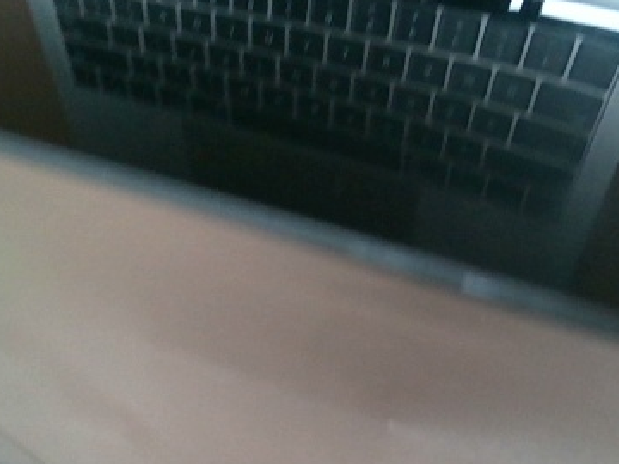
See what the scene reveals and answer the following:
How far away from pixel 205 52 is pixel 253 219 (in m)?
0.087

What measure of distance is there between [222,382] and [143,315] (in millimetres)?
68

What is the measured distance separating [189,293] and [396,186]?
0.261 metres

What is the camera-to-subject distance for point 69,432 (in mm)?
547

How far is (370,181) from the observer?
17.3 cm

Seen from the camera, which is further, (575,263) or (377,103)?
(377,103)

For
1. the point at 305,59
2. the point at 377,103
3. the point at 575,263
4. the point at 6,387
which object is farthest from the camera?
the point at 6,387

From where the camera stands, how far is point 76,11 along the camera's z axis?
248 millimetres

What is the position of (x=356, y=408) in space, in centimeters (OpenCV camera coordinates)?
(2.9, 10.8, 39.8)

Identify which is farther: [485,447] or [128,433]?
[128,433]

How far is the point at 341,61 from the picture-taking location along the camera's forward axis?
0.724 ft

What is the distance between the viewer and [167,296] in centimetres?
41.8

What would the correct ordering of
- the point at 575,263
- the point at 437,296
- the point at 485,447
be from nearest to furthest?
1. the point at 575,263
2. the point at 437,296
3. the point at 485,447

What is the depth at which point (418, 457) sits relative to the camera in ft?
1.304

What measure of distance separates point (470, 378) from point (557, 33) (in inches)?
7.67

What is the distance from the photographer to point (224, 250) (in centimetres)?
38.0

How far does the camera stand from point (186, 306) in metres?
0.415

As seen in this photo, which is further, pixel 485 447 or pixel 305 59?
pixel 485 447

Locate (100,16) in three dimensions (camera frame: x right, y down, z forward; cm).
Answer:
(-7.4, -7.6, 24.6)

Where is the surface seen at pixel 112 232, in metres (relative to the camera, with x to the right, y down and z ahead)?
(-0.119, 0.001, 0.410)

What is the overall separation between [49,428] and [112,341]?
156 mm

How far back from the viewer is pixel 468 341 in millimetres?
342

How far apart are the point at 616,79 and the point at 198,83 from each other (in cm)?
12.8
